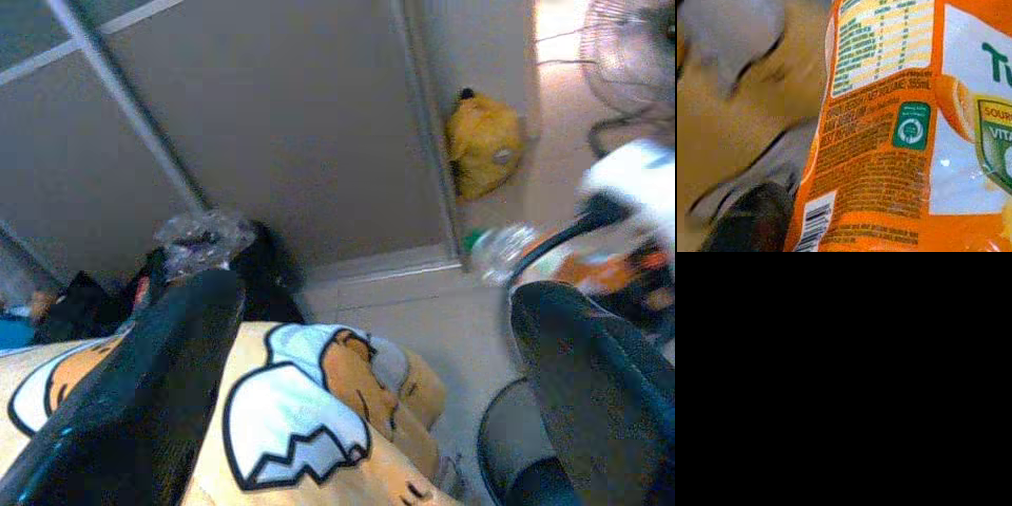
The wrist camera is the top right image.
the orange-labelled plastic drink bottle @ (x=935, y=199) distance from viewpoint:
63 mm
the spot at pixel (x=923, y=128) camera depth:
70 mm
the spot at pixel (x=890, y=203) depth estimate:
64 mm
the orange-labelled plastic drink bottle @ (x=935, y=199) to the spot at pixel (x=838, y=126) straight line:
25 mm
distance camera to the spot at pixel (x=964, y=102):
72 mm
point-to-point distance the spot at pixel (x=923, y=128)–the spot at pixel (x=890, y=203):
14 mm
distance camera to the spot at pixel (x=962, y=165):
66 mm
depth at the spot at pixel (x=934, y=129):
69 mm
